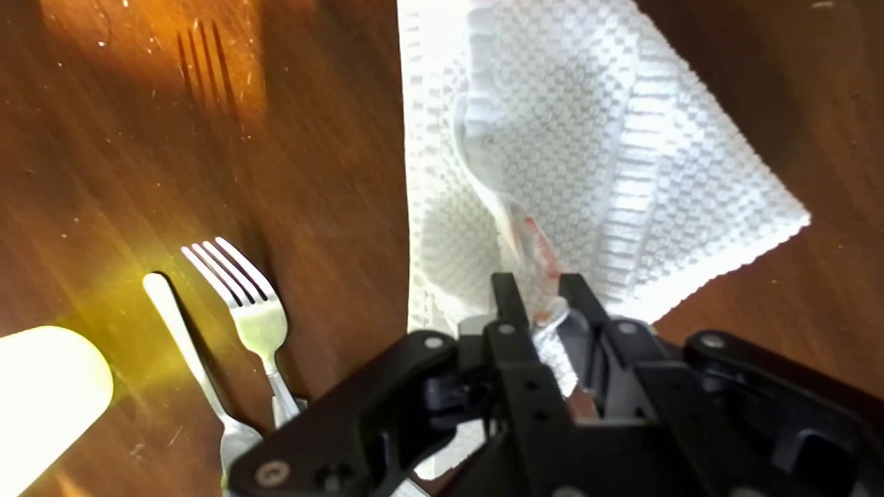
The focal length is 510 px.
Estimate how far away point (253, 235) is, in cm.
23.9
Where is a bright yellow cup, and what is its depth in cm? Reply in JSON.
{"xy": [47, 406], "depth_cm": 23.7}
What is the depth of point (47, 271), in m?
0.262
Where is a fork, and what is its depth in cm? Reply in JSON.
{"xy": [261, 324], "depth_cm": 24.9}
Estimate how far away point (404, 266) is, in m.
0.232
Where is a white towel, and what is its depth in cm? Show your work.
Position in the image: (552, 125)
Opposite edges: (406, 166), (758, 155)
Size in pixels = sqrt((758 - 406)**2 + (166 - 155)**2) = 352 px
Actual size ~ 12.6 cm
Distance = focal length * actual size / size in pixels = 510 * 12.6 / 352 = 18.3 cm
